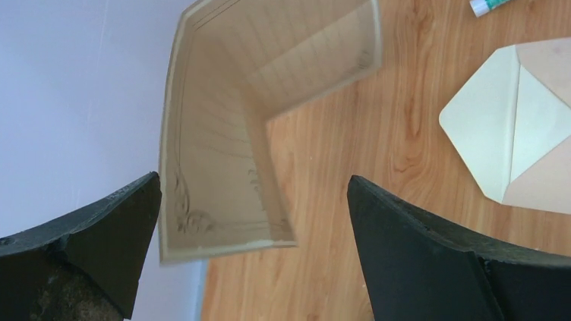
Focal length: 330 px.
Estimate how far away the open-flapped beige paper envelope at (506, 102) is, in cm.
33.2
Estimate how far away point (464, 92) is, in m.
0.336
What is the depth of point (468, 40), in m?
0.358
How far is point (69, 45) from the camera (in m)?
0.463
